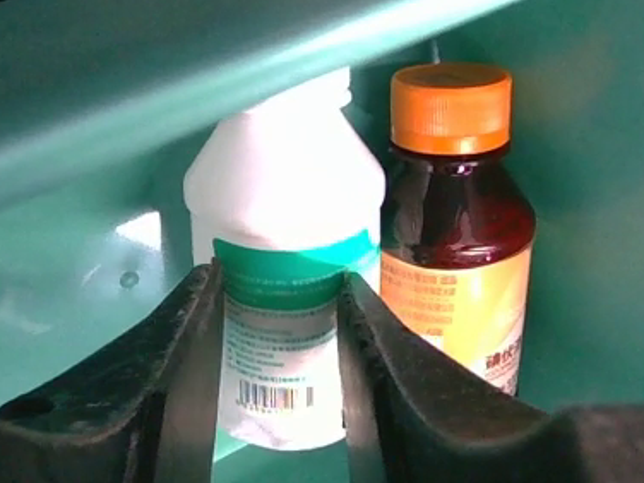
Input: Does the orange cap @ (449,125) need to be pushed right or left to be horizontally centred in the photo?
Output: left
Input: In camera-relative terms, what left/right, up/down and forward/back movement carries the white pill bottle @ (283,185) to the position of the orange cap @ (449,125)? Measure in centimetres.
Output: right 3.7; up 1.4; forward 2.0
